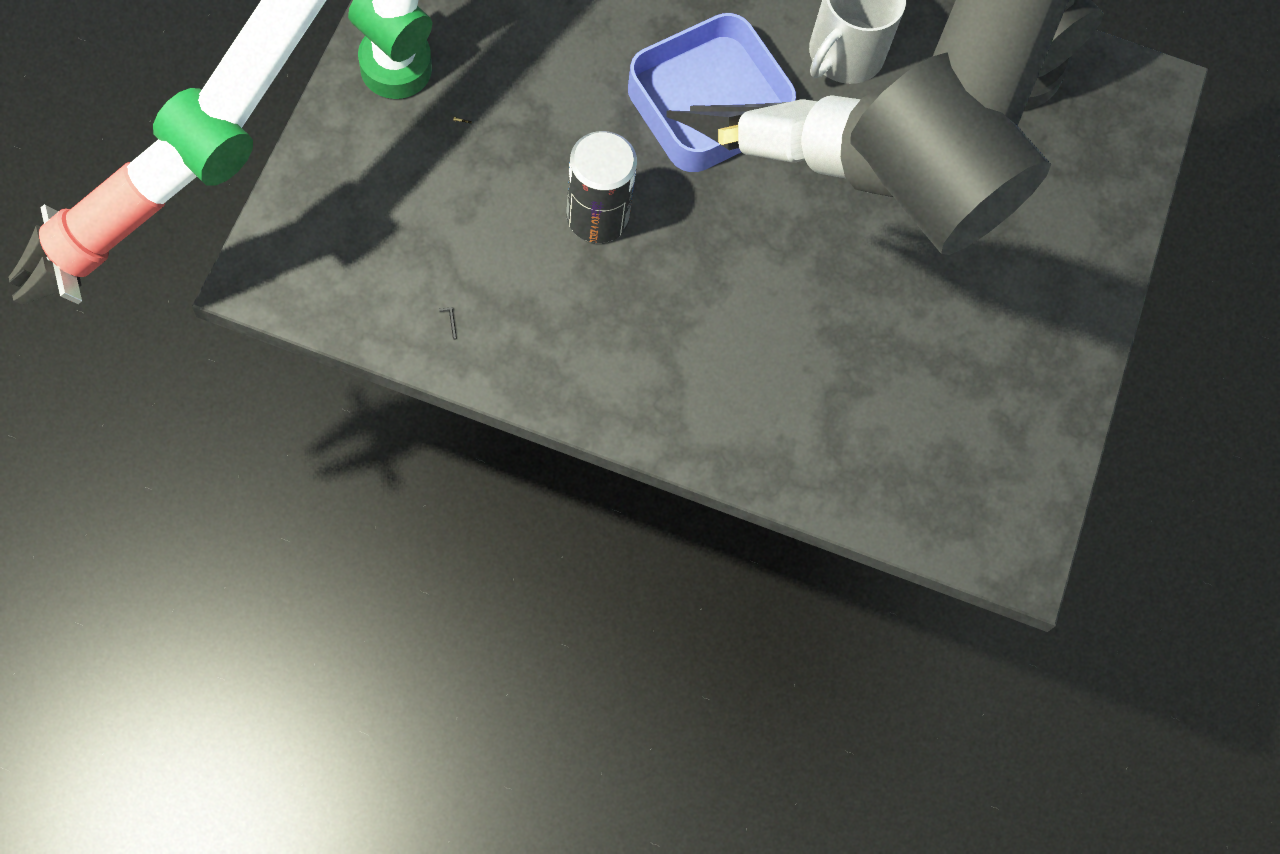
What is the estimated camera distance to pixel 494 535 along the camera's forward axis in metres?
2.21

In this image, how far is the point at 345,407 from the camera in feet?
7.40

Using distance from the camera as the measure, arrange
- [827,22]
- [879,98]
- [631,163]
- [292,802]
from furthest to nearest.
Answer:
[292,802] → [827,22] → [631,163] → [879,98]

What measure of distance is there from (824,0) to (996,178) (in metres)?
0.66

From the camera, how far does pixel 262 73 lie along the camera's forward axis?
1.40m

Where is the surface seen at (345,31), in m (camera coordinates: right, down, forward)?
(-0.320, -0.429, 1.756)

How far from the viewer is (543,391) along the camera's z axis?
1626 millimetres

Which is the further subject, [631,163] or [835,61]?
[835,61]

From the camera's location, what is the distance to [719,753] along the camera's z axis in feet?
6.98

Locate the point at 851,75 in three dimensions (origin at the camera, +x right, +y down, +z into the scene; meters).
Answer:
(0.231, -0.384, 1.765)

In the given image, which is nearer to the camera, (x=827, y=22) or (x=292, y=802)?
(x=827, y=22)

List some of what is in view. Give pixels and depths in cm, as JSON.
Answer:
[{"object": "tray", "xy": [703, 76], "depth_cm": 176.6}, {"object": "mug", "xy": [852, 44], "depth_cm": 171.2}]

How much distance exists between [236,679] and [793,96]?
3.434 feet

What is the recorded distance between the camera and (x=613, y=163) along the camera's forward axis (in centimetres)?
158.4

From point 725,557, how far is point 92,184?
41.86 inches

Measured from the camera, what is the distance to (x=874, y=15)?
5.852 feet

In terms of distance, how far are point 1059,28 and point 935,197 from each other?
24.58 inches

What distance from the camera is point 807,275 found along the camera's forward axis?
1693mm
